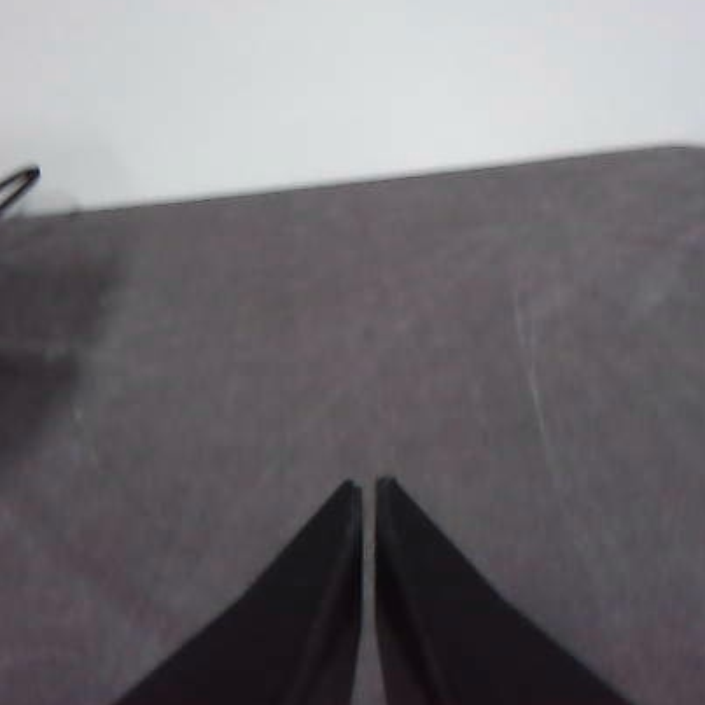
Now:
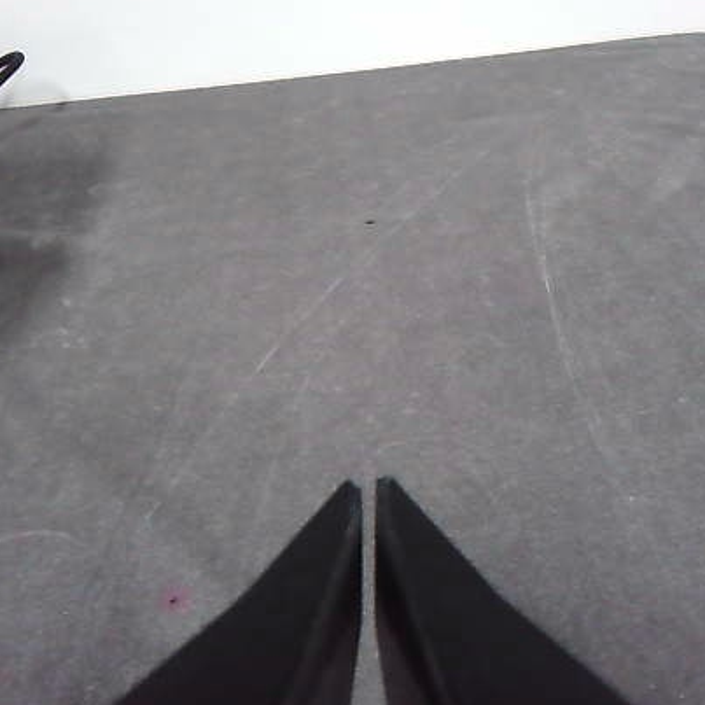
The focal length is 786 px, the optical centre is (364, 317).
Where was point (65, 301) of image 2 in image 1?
[77, 414]
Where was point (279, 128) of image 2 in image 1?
[281, 238]
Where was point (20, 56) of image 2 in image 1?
[36, 170]
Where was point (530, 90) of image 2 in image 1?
[519, 201]
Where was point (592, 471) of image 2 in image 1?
[580, 591]
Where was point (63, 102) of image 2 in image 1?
[77, 211]
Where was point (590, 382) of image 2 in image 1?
[577, 499]
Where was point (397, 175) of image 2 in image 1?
[394, 287]
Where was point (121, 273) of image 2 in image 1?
[131, 386]
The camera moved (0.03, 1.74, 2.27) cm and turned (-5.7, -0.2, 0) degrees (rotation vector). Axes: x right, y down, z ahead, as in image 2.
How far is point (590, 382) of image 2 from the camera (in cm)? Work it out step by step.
Match in image 1: (577, 499)
Lens distortion: small
With the camera's turn undone = (577, 499) rotated by (5.7, 0.2, 0) degrees = (576, 418)
Parallax in y = 418 - 382 = 36 px
Pixels from centre = 418 - 317 = 101 px
Depth = (focal length * move down - pixels from centre * move ahead) / parallax = (786 * 1.74 - 101 * 2.27) / 36 = (1367.64 - 229.27) / 36 = 1138.37 / 36 = 31.6 cm
